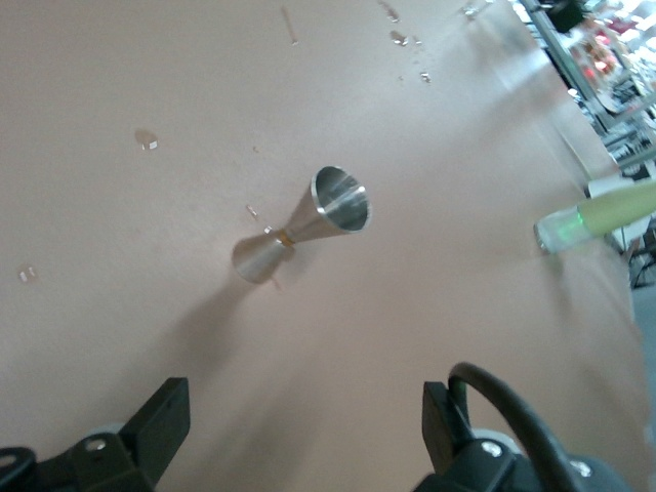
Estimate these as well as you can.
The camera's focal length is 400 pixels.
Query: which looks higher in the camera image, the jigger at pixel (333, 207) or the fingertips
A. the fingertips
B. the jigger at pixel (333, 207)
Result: B.
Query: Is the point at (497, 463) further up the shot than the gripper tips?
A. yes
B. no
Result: B.
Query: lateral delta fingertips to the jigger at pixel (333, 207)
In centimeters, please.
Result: right by 1.2 cm
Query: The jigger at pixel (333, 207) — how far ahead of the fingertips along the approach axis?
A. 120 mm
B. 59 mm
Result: A.
